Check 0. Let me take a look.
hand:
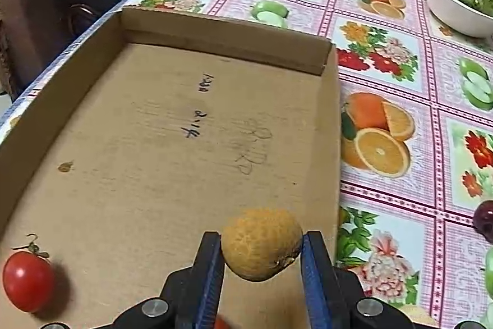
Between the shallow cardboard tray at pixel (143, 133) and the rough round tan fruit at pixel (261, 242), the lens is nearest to the rough round tan fruit.
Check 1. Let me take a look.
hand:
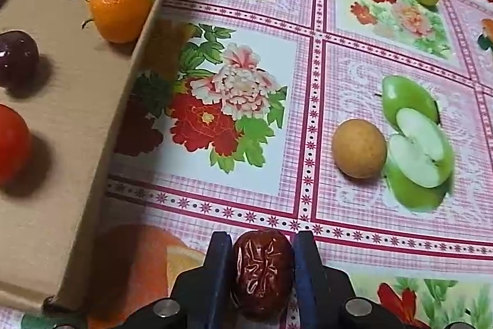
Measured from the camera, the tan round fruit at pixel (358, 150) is 15 cm away.
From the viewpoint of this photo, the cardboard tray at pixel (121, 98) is 11 cm away.
